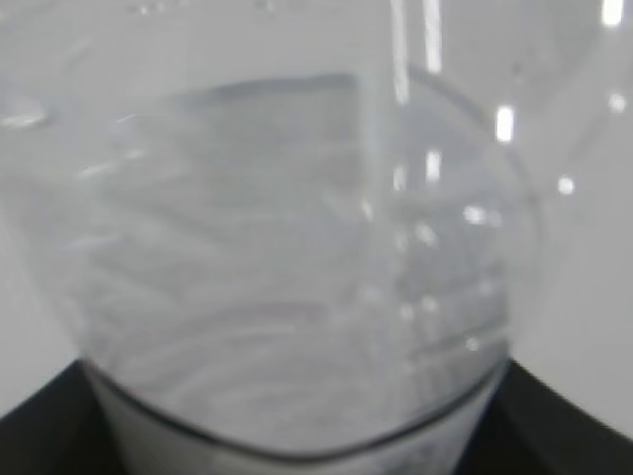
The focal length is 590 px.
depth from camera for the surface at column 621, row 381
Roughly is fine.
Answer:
Approximately 30 centimeters
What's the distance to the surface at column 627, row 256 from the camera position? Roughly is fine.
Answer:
Approximately 31 centimeters
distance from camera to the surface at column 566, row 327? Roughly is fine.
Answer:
Approximately 31 centimeters
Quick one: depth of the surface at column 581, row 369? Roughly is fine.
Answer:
Approximately 31 centimeters
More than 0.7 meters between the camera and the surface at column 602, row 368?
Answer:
No
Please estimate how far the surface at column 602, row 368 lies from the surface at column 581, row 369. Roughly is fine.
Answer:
Approximately 1 centimeter
